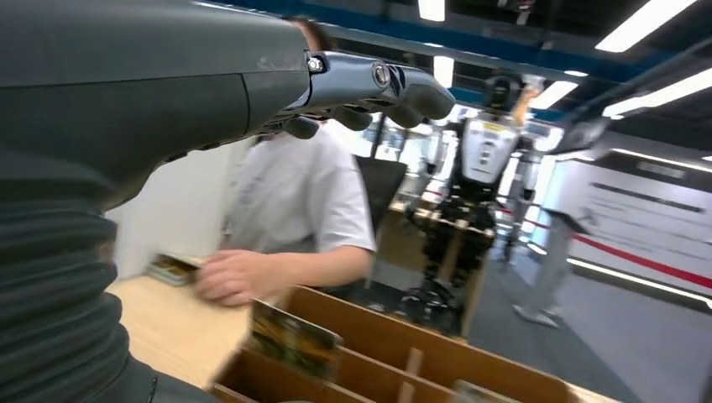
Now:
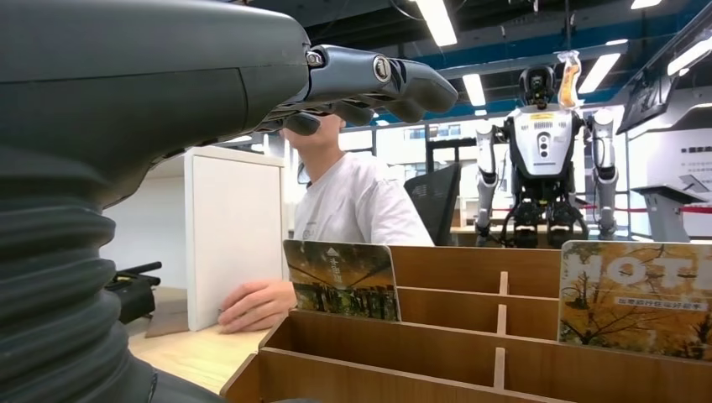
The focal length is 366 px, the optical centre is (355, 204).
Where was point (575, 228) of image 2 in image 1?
[487, 233]
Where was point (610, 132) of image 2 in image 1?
[541, 158]
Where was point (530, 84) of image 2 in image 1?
[493, 92]
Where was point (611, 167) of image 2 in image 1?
[532, 190]
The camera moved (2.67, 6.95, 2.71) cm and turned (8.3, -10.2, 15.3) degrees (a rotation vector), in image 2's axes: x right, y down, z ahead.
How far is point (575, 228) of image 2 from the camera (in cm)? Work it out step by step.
Match in image 1: (487, 233)
Lens distortion: small
With the camera's turn undone = (487, 233) rotated by (-8.3, 10.2, -15.3) degrees = (580, 242)
Parallax in y = 242 - 228 = 14 px
Pixels from centre = 242 - 204 = 38 px
Depth = (focal length * move down - pixels from centre * move ahead) / parallax = (366 * 6.95 - 38 * 2.71) / 14 = (2543.7 - 102.98) / 14 = 2440.72 / 14 = 174.3 cm
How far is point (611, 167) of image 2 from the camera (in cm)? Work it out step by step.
Match in image 1: (532, 190)
Lens distortion: small
With the camera's turn undone = (532, 190) rotated by (-8.3, 10.2, -15.3) degrees = (615, 183)
Parallax in y = 183 - 167 = 16 px
Pixels from centre = 183 - 204 = -21 px
Depth = (focal length * move down - pixels from centre * move ahead) / parallax = (366 * 6.95 - (-21) * 2.71) / 16 = (2543.7 - (-56.91)) / 16 = 2600.61 / 16 = 162.5 cm
